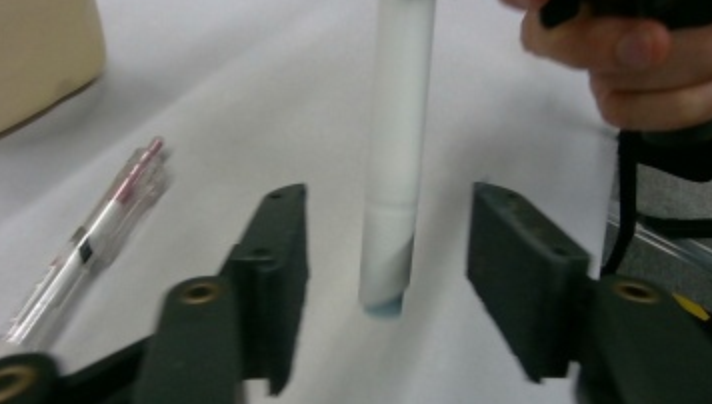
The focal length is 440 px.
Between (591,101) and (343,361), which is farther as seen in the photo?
(591,101)

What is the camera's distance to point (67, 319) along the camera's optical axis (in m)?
0.15

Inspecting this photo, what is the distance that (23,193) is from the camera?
174 millimetres

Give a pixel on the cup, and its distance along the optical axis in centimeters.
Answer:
[7,39], 15.8 centimeters

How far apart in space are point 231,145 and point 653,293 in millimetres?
185

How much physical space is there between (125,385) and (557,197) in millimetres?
233

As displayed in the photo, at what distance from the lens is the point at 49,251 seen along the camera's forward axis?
0.16 meters

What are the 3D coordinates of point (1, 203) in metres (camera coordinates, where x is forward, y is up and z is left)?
(0.169, 0.000, 0.140)

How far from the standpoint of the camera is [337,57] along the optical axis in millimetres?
274

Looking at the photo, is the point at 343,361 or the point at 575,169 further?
the point at 575,169

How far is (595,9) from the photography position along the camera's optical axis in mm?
168

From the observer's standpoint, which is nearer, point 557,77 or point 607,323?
point 607,323

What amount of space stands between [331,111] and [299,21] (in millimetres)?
88

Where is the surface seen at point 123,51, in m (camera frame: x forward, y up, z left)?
(0.234, 0.083, 0.128)

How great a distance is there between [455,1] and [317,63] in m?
0.16

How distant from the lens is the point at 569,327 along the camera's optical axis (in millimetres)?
75

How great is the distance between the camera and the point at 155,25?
0.25 m

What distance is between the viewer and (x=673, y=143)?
17.9cm
